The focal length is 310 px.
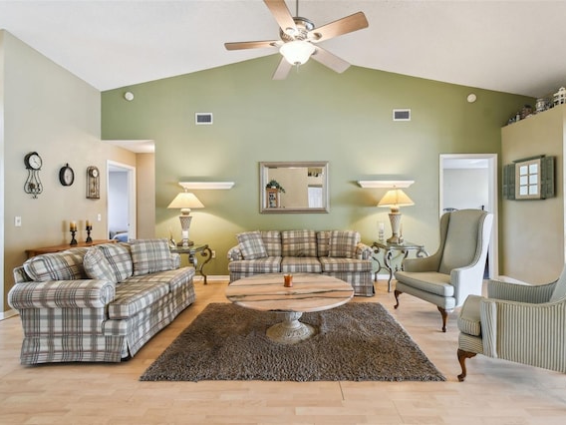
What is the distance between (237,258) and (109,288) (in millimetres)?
1963

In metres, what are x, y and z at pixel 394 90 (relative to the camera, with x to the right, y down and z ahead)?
(1.83, -2.01, 4.99)

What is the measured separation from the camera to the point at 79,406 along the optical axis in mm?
1962

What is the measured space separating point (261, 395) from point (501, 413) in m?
1.47

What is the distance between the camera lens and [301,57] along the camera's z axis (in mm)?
2596

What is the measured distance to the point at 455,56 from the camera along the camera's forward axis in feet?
13.6

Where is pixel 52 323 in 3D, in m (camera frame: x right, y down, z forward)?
(-1.80, 0.87, 2.46)

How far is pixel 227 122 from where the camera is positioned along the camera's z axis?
5115 millimetres

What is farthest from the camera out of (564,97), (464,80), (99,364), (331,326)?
(464,80)

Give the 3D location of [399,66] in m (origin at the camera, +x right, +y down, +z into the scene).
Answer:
(1.82, -2.28, 4.73)

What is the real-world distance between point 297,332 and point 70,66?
4714mm

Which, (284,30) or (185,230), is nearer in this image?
(284,30)

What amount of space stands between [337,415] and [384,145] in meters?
4.18

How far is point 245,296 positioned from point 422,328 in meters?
1.83

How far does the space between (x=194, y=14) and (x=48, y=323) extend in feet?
11.4

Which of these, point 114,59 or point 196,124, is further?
point 196,124

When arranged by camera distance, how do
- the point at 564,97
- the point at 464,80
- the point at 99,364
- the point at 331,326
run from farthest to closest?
1. the point at 464,80
2. the point at 564,97
3. the point at 331,326
4. the point at 99,364

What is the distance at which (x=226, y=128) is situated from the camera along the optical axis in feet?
16.8

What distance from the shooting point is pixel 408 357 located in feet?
7.93

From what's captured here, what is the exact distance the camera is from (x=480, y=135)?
4.94 meters

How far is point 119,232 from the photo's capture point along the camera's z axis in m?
7.94

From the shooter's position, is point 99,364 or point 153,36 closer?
point 99,364

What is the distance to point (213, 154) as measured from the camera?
5.13 m
